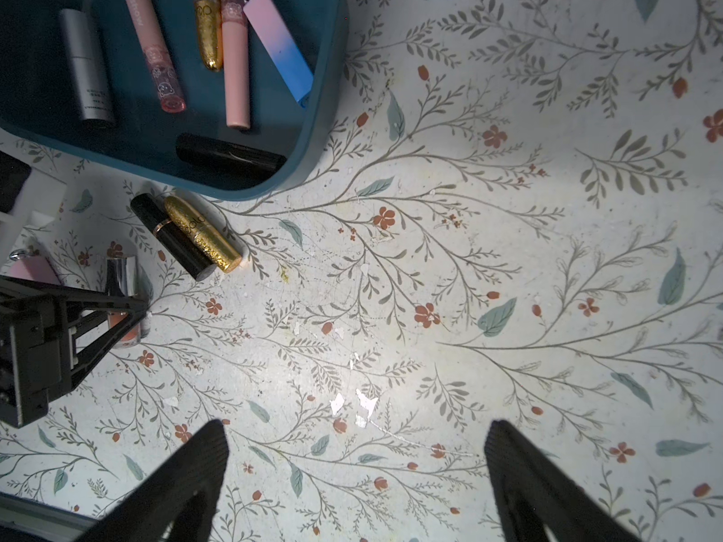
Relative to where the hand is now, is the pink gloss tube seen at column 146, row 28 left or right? left
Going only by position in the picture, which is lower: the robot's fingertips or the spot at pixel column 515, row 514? the spot at pixel column 515, row 514
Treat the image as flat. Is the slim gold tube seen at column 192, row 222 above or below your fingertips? above
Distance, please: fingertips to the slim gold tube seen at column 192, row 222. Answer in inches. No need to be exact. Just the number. 8
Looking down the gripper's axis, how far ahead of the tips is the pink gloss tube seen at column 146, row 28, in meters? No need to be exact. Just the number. 0.20
